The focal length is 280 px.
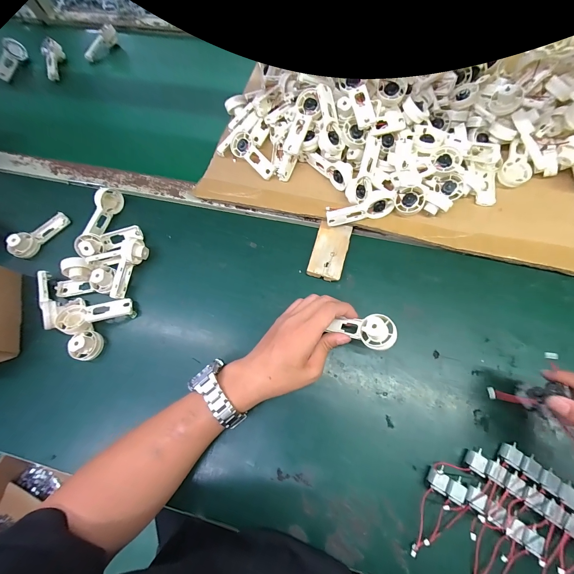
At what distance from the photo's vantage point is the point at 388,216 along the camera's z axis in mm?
404

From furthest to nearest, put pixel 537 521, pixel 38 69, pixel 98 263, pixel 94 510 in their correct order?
pixel 38 69, pixel 98 263, pixel 537 521, pixel 94 510

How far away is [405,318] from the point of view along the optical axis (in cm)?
37.6

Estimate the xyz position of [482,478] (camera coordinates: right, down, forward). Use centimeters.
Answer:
(21.7, 21.3, 30.6)

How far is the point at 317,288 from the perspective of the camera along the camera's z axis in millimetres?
394

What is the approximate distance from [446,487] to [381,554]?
10.0cm

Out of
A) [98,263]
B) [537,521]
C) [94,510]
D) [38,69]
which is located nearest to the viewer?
[94,510]

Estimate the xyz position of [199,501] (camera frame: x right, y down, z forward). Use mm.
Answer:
(-102, 252, 324)

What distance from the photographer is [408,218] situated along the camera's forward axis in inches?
15.93

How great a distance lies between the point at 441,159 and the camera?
38.0 centimetres

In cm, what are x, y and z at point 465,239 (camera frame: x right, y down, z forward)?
(25.3, -6.8, 39.2)

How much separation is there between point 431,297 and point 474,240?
0.104 m

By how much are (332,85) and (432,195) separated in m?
0.215

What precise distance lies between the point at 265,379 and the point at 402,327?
0.646 ft

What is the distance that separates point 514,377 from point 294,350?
0.278 metres

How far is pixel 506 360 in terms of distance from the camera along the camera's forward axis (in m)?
0.351

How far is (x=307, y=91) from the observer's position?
39.4 cm

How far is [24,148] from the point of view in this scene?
56.9 cm

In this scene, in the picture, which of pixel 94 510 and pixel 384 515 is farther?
pixel 384 515

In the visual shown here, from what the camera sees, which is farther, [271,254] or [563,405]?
[271,254]

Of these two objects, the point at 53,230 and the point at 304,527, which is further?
the point at 53,230

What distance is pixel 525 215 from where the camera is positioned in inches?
15.77

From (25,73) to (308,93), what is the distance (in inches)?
29.26
